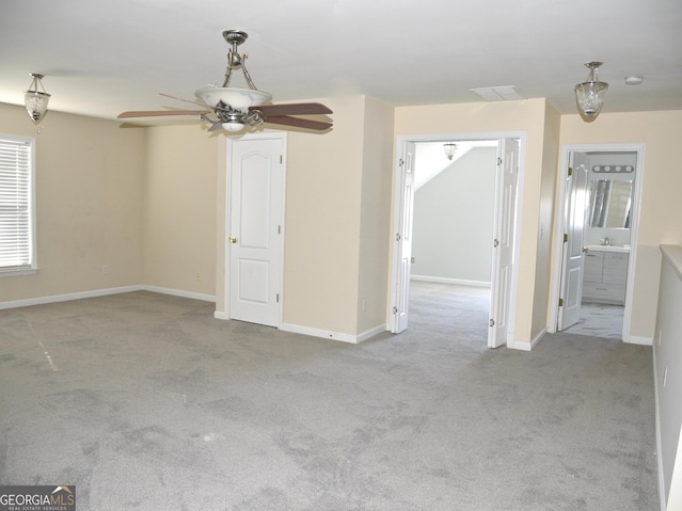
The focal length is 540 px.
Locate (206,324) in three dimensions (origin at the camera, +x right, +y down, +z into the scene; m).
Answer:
(-1.44, 0.74, 5.79)

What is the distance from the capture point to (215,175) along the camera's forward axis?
6.99 metres

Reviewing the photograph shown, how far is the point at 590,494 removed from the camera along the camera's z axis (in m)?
2.59

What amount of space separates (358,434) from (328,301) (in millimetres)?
2243

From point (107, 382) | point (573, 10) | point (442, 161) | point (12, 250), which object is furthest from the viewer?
point (442, 161)

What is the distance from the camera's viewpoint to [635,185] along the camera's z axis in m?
5.46

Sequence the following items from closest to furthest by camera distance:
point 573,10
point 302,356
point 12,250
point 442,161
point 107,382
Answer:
point 573,10
point 107,382
point 302,356
point 12,250
point 442,161

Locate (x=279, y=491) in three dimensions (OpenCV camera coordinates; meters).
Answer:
(-0.29, 1.11, 2.54)

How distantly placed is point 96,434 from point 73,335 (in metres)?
2.46

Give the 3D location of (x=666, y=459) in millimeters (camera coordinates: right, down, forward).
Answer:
(1512, 947, 2507)

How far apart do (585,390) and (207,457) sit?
280 cm

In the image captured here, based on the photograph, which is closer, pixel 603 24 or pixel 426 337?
pixel 603 24

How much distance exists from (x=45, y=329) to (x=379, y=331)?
3.37 meters

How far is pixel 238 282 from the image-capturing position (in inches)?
235

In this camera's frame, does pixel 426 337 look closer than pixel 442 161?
Yes

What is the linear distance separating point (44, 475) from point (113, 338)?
2.64 m

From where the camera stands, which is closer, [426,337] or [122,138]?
[426,337]

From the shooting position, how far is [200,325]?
5.73 m

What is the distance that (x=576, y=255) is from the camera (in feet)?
20.6

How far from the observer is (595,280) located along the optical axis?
782 cm

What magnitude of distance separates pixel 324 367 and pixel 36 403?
2.06m

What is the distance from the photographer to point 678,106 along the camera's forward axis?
196 inches

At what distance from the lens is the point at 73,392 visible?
370cm
